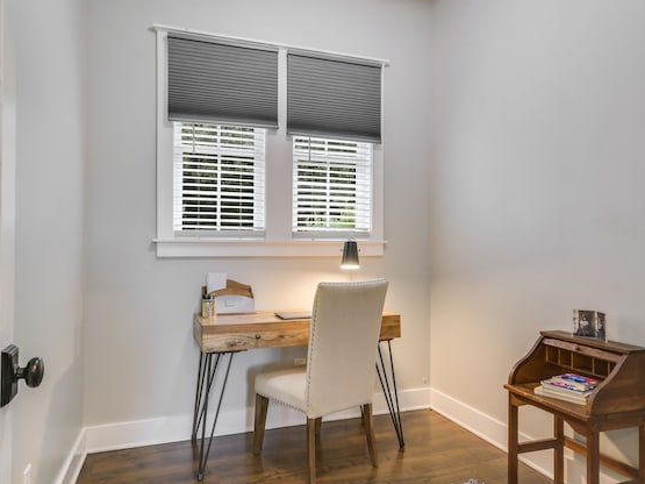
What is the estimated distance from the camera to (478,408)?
2.96 metres

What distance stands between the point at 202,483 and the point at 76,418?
0.80 m

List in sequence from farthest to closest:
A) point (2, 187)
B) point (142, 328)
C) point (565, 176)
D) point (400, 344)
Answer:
point (400, 344) > point (142, 328) > point (565, 176) > point (2, 187)

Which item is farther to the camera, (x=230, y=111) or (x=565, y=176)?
(x=230, y=111)

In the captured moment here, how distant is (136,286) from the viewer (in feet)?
9.31

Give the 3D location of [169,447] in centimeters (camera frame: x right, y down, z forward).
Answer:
(-92, 124, 279)

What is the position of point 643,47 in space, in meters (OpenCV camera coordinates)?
(1.40, -0.85, 1.98)

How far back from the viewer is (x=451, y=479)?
238 cm

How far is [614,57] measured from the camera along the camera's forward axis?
2.11m

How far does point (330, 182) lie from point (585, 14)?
69.2 inches

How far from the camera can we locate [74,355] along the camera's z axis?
2496 millimetres

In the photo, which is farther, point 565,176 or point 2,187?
point 565,176

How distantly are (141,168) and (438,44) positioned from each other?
7.65 ft

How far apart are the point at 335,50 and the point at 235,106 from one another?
862 mm

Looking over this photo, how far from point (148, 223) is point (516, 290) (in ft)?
7.40

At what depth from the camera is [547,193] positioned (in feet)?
8.05

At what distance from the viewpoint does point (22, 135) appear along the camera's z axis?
153 centimetres

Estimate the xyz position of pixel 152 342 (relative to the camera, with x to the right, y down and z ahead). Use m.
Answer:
(-1.05, 0.62, 2.87)

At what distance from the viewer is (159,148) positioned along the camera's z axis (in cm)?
288

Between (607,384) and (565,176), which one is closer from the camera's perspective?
(607,384)

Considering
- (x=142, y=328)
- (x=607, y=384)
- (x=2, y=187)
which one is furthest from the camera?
(x=142, y=328)

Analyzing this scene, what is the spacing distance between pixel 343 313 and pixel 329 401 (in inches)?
18.8

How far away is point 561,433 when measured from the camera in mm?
2249
